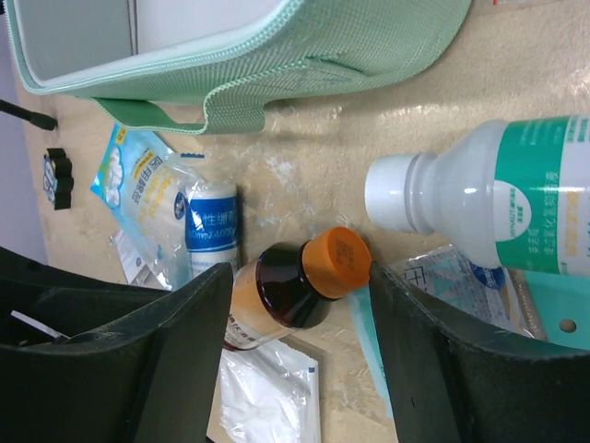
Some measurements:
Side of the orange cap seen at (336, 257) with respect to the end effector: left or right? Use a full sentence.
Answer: With the gripper as reference, the orange cap seen at (336, 257) sits to the right.
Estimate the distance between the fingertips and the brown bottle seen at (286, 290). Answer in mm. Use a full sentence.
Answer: Distance from the claw tips to the brown bottle seen at (286, 290) is estimated at 12 mm.
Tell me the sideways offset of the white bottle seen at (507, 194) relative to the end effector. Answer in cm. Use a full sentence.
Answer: Measured sideways from the fingers, the position of the white bottle seen at (507, 194) is 5.3 cm to the right.
